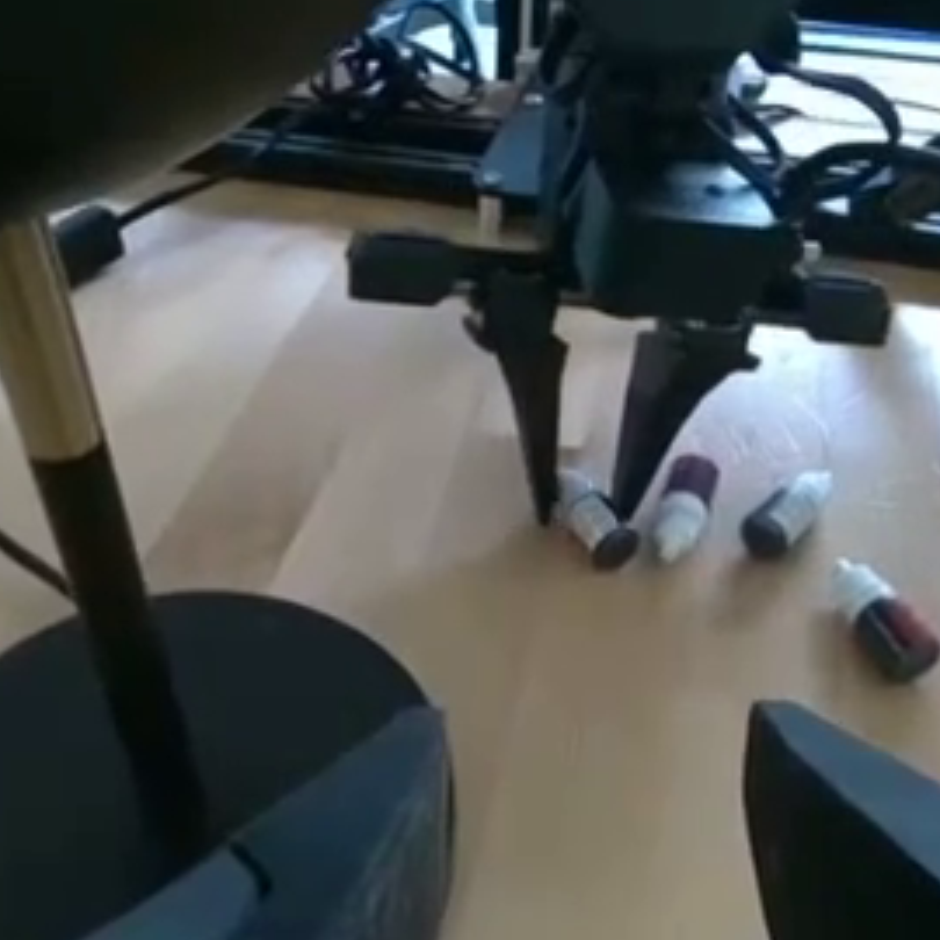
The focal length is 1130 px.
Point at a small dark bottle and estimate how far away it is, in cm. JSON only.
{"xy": [893, 635], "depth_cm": 36.4}
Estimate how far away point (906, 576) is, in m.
0.408
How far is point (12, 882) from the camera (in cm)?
27.9
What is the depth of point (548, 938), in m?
0.302
